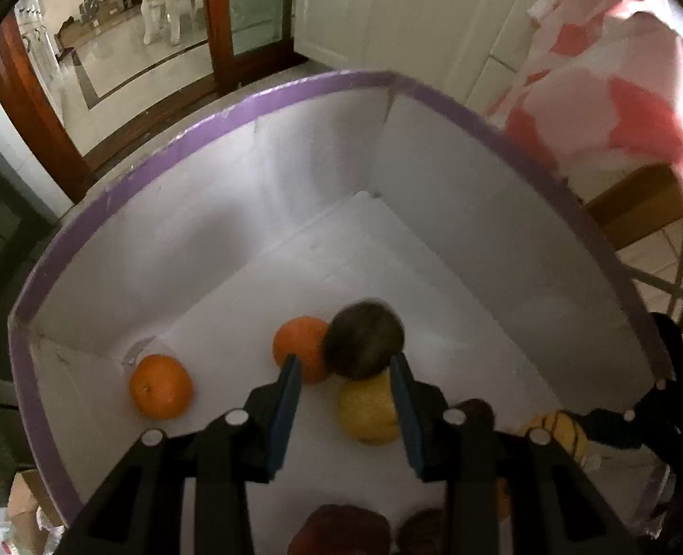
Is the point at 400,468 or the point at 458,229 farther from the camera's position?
the point at 458,229

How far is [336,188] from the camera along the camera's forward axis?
0.21 metres

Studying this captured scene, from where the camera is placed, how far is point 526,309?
175 millimetres

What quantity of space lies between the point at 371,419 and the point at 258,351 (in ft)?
0.27

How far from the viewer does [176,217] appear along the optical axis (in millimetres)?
128

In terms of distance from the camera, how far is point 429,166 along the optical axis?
0.17m

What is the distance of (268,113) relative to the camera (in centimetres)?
12.4

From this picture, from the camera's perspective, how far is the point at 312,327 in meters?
0.16

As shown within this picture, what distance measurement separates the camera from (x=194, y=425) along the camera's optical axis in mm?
152

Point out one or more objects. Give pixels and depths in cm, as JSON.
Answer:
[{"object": "box", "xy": [235, 121], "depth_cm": 11.6}]

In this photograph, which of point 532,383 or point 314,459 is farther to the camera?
point 532,383

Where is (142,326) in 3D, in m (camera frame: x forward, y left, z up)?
(0.153, 0.128, -0.029)

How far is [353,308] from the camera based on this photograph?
15.4 centimetres

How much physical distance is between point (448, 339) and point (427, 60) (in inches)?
32.74

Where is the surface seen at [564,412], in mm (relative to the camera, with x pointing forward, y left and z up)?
(114, -124, -74)

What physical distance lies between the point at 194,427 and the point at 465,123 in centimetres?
24.3

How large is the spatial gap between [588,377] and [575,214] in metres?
0.13

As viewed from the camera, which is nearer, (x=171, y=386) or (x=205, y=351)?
(x=171, y=386)
